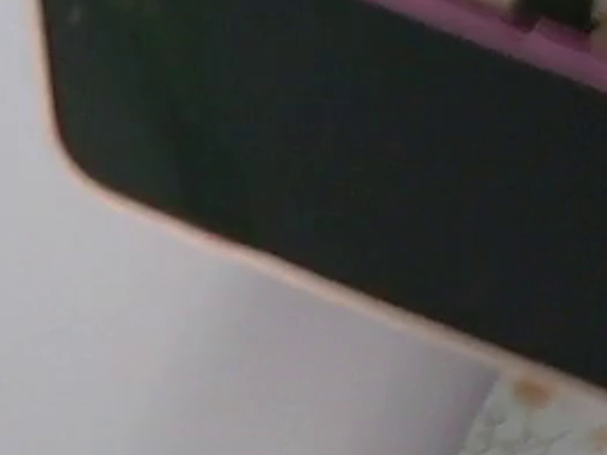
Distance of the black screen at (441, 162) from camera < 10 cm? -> No.
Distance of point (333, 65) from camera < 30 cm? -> Yes.
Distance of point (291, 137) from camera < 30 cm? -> Yes.
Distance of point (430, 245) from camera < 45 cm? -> Yes.
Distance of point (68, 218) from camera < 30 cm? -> No.
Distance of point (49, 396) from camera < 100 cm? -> Yes.
